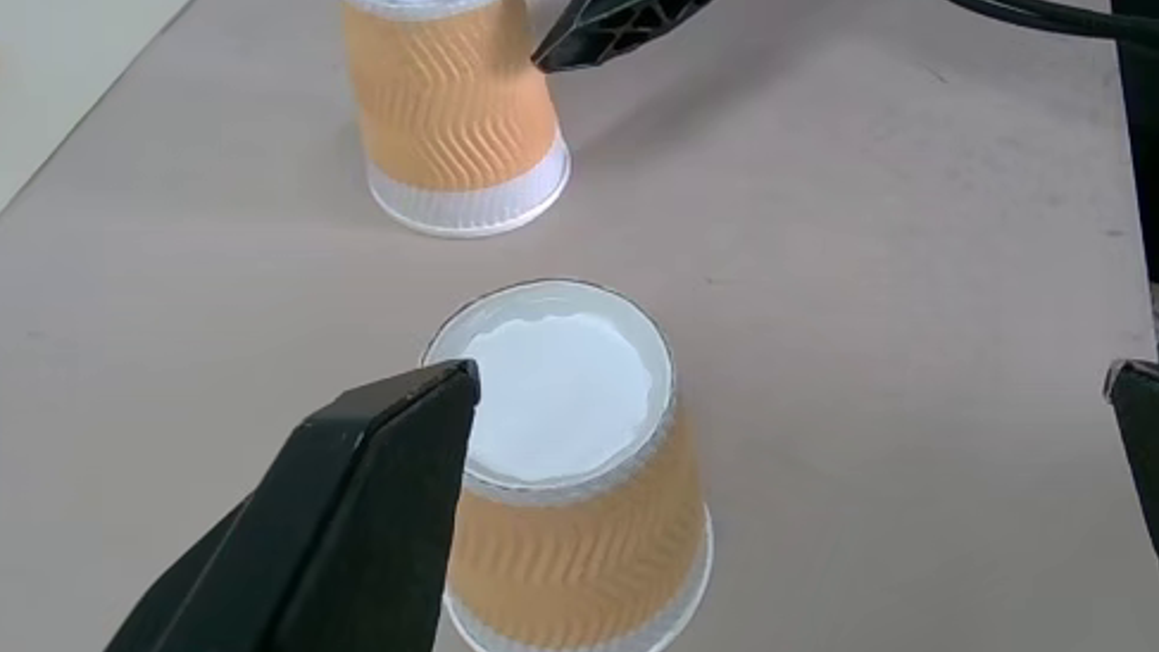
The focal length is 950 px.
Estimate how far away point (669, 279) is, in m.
0.312
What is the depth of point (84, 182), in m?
0.329
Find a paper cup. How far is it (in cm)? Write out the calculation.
Position in the image: (465, 153)
Edges: (355, 90), (529, 60)
Size in pixels = √((529 − 355)² + (90 − 60)²) = 177 px
Real size ≈ 5.5 cm
Depth = focal length × real size ÷ size in pixels = 950 × 5.5 ÷ 177 = 29.5 cm
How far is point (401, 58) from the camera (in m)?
0.275
